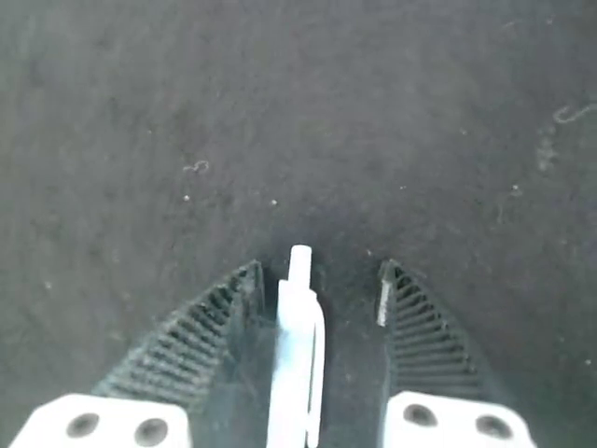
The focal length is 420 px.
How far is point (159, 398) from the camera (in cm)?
8.1
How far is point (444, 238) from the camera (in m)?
0.119
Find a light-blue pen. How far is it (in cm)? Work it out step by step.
Location: (299, 335)
Edge pixels: (277, 345), (324, 349)
Size in pixels = √((324 - 277)² + (349 - 345)²) = 47 px
Real size ≈ 1.4 cm
Depth = focal length · real size / size in pixels = 420 · 1.4 / 47 = 12.5 cm
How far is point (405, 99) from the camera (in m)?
0.116
